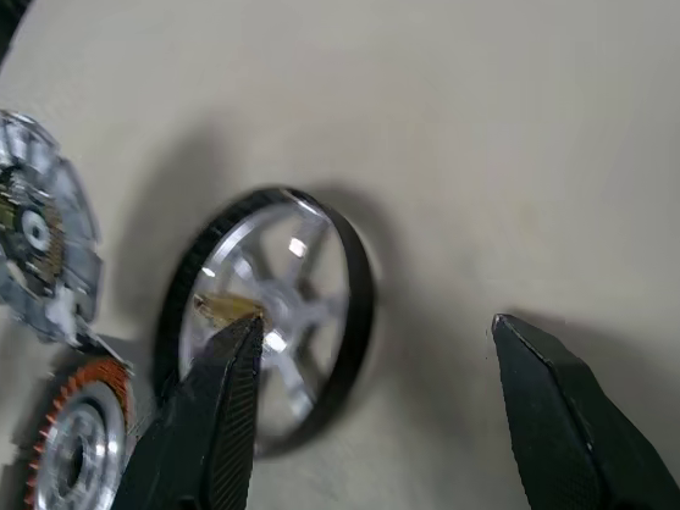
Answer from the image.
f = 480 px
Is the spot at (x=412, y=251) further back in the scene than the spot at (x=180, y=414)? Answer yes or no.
Yes

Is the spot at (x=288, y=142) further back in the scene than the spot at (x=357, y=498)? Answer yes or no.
Yes

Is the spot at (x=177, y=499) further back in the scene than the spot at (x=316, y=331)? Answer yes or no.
No

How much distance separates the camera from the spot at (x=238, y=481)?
Around 76 millimeters

